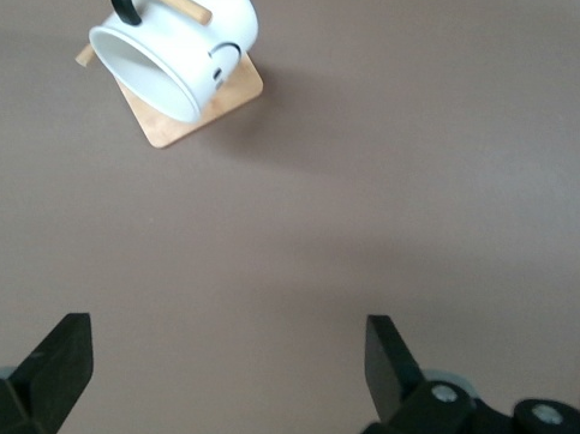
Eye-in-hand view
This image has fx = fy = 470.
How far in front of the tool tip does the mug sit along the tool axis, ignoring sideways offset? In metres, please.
0.142
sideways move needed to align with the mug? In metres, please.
left: 0.044
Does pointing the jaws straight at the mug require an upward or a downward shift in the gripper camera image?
up
